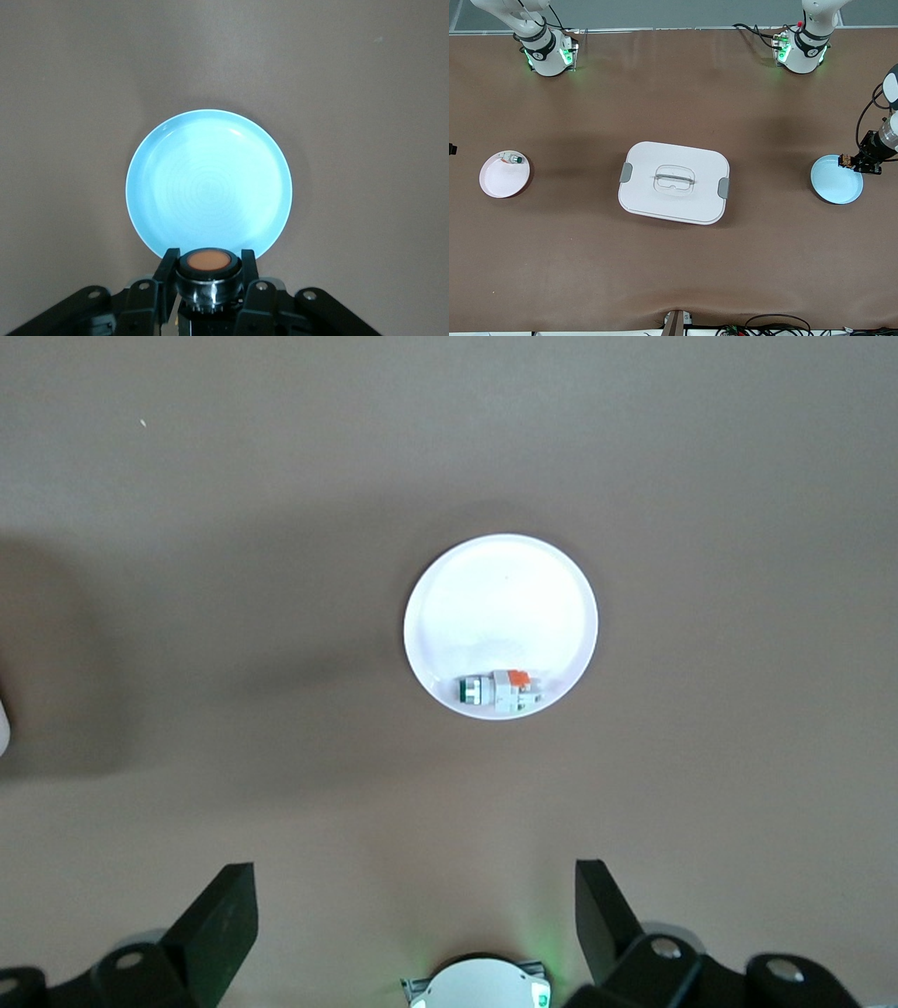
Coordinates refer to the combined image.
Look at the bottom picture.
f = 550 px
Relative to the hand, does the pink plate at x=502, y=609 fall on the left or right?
My answer: right.
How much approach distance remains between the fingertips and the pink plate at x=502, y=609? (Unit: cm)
That'd be 37.4 centimeters.
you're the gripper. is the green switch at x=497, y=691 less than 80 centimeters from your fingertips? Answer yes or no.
yes
